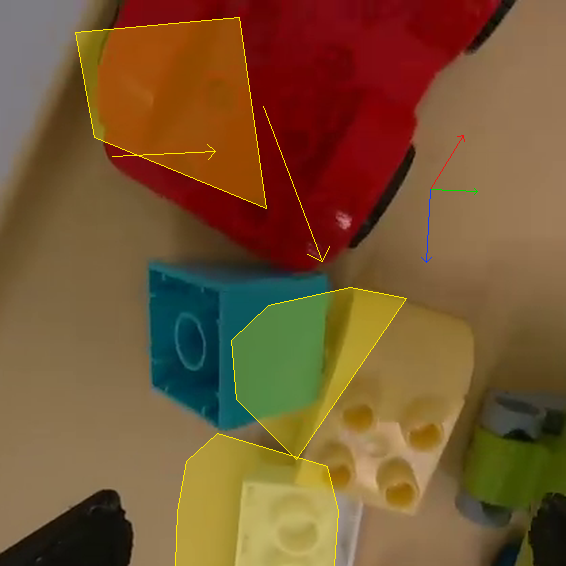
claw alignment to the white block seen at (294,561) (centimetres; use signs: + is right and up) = -1, -5
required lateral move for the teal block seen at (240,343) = left
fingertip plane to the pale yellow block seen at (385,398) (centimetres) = 4
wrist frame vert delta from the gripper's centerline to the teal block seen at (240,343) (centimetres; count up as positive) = 2
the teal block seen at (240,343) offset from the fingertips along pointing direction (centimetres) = 3
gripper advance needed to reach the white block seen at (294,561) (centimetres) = 4
